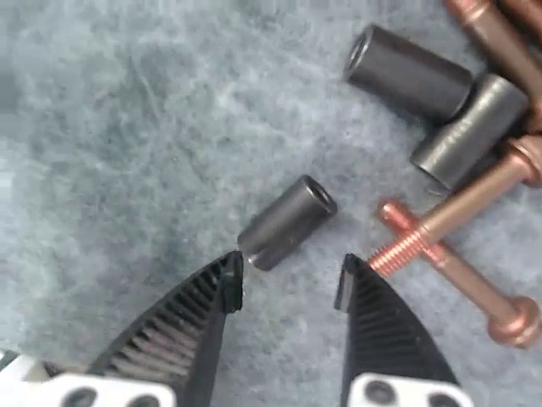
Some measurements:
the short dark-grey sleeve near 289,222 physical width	1.7 centimetres
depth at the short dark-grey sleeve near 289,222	13.4 centimetres
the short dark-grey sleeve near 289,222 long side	3.7 centimetres
